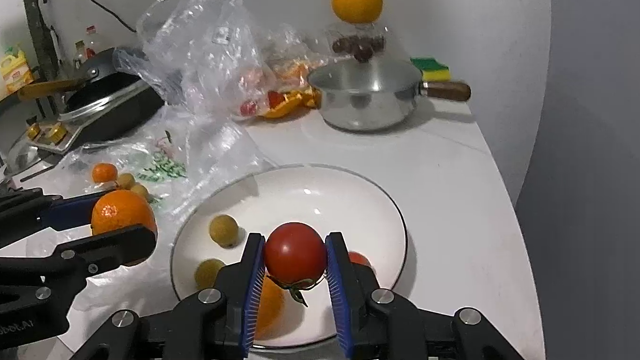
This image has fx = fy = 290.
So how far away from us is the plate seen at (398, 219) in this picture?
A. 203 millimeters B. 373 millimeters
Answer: A. 203 millimeters
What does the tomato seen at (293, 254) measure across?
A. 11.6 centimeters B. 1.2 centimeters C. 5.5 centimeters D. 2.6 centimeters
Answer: D. 2.6 centimeters
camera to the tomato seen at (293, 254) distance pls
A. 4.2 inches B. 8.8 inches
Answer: A. 4.2 inches
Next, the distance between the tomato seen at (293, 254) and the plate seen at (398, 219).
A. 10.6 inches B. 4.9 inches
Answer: B. 4.9 inches
